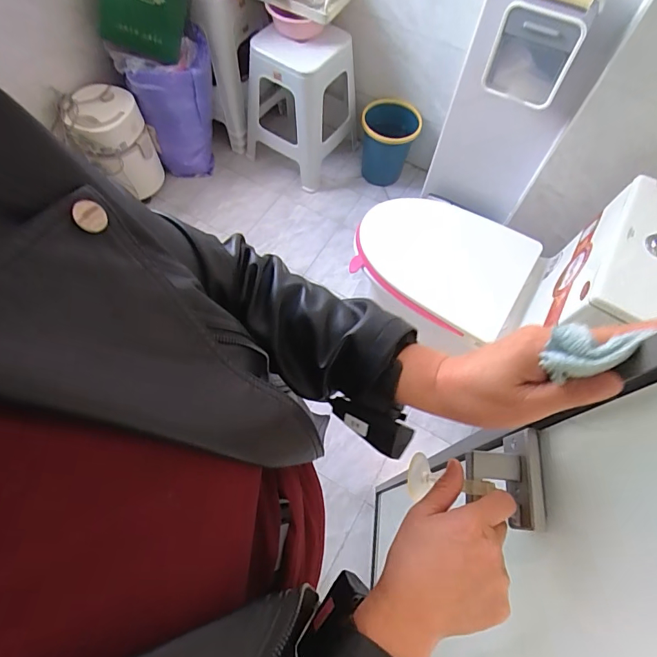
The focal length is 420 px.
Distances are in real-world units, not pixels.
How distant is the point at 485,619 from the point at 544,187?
1152 millimetres

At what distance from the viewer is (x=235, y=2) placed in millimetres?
1386

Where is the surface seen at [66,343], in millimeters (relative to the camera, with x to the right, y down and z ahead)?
(-108, 6, 172)

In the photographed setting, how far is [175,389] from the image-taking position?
208mm

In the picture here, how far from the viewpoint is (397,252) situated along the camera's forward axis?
1279 millimetres

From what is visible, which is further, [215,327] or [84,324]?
[215,327]

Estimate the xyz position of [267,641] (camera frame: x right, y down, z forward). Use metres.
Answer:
(-0.029, 0.147, 0.195)

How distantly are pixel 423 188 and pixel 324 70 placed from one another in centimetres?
57.2

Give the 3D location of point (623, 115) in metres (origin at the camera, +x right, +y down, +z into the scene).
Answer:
(0.653, -0.470, 0.919)

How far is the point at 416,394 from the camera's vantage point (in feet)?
1.06

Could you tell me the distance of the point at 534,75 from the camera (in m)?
1.02

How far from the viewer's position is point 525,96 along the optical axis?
3.484 feet

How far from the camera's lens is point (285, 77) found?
4.669ft

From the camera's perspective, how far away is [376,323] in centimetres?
33.1

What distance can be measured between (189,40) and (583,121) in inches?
50.81

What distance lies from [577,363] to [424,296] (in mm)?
1069

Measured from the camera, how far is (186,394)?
0.697ft

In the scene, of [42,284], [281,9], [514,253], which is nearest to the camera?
[42,284]

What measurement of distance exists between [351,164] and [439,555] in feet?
5.62

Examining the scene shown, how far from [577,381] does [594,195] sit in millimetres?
1057

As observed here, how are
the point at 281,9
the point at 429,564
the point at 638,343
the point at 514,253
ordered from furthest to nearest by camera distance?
the point at 281,9
the point at 514,253
the point at 429,564
the point at 638,343

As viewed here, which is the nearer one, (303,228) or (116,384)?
(116,384)
